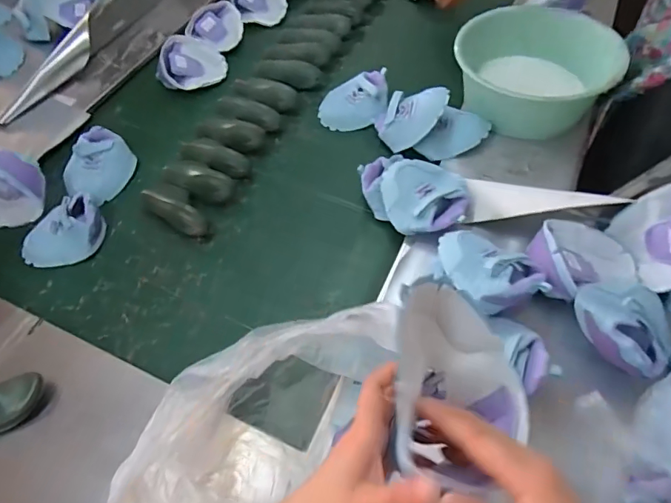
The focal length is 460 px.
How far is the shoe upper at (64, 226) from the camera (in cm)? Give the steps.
Edges: (28, 265), (92, 201)
Actual size ≈ 16.4 cm
Apparent size = √((92 - 28)² + (265 - 201)²) = 91 px
Distance = focal length × actual size / apparent size = 460 × 16.4 / 91 = 82.9 cm
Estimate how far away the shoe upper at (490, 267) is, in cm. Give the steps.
Edges: (448, 232), (519, 302)
Actual size ≈ 14.8 cm
Apparent size = √((519 - 448)² + (302 - 232)²) = 100 px
Distance = focal length × actual size / apparent size = 460 × 14.8 / 100 = 68.1 cm
